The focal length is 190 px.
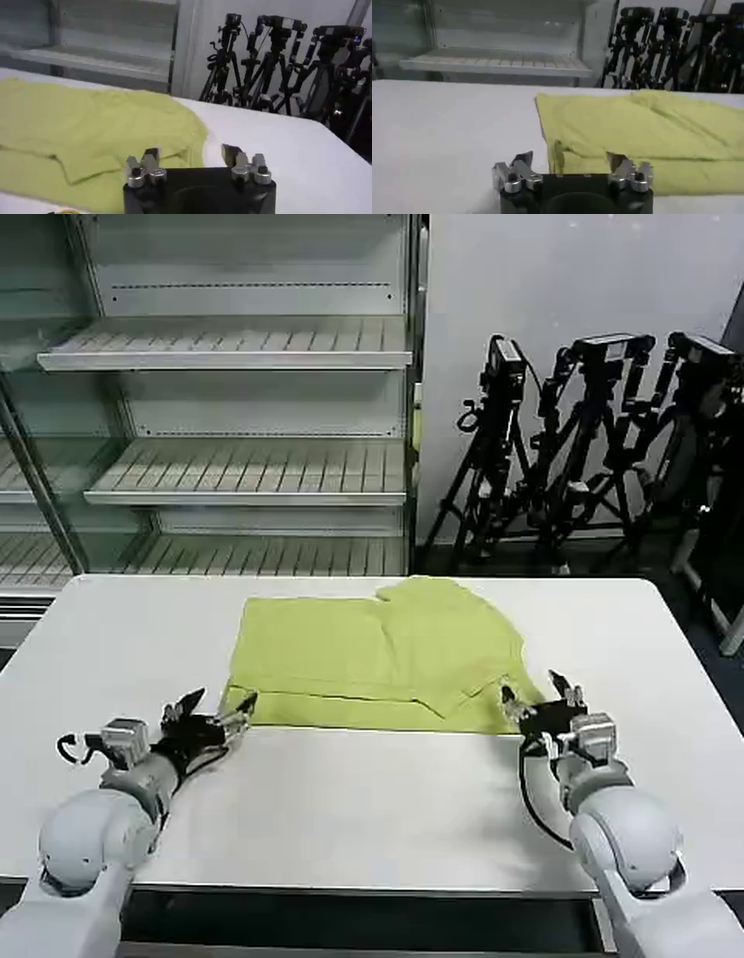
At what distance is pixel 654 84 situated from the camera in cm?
118.9

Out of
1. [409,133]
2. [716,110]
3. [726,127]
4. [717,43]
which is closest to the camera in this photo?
[409,133]

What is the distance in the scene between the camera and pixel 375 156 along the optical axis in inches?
9.22

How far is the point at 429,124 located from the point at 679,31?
132.4 cm

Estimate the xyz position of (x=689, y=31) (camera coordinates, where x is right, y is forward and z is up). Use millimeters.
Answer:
(908, 1318, 543)

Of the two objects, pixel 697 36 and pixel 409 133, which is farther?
pixel 697 36

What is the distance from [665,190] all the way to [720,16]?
136.3 centimetres

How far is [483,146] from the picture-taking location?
269mm

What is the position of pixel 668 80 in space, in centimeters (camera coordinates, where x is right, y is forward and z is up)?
(77.5, 134.9, 20.8)

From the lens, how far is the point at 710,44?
1.219 metres

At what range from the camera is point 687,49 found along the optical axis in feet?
4.289

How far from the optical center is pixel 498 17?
1127mm

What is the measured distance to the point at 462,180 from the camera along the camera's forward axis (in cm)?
21.3

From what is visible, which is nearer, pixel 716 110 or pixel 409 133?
pixel 409 133

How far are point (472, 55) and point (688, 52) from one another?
1361mm

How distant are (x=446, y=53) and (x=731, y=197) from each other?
1.213 m

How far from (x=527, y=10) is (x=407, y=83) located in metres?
0.883

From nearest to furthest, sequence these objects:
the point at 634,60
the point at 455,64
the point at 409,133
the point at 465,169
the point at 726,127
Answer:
the point at 465,169
the point at 409,133
the point at 726,127
the point at 455,64
the point at 634,60

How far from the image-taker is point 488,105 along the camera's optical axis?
0.384m

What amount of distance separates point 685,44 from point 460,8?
148.5 centimetres

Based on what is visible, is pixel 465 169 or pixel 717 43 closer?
pixel 465 169

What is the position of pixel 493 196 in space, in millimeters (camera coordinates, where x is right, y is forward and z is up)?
(-68, 199, -90)

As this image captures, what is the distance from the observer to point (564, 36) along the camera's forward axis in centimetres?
122.7
